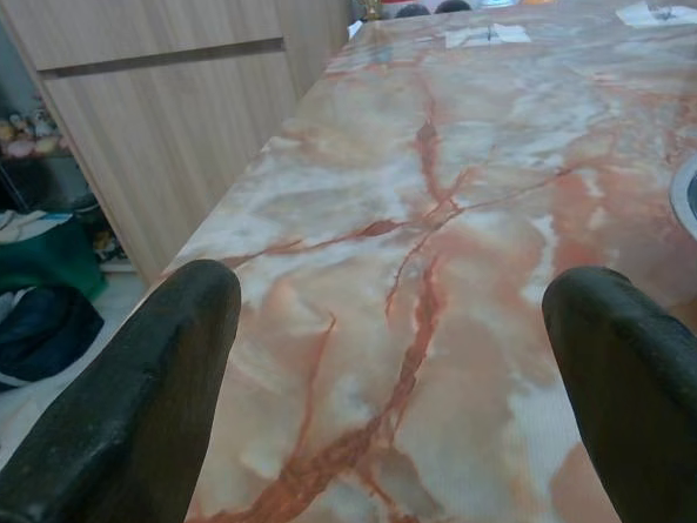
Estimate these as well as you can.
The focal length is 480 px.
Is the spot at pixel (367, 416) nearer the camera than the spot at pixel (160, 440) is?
Nope

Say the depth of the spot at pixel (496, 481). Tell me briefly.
Estimated at 141 millimetres.

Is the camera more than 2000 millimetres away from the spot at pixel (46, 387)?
Nope

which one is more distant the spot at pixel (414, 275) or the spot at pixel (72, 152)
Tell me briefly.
The more distant is the spot at pixel (72, 152).

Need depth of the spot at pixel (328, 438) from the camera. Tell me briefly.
The camera is 162 millimetres from the spot at pixel (328, 438).

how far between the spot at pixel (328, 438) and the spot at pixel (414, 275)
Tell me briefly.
It comes to 94 millimetres.

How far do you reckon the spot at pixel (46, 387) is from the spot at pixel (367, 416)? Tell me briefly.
Roughly 1341 millimetres.

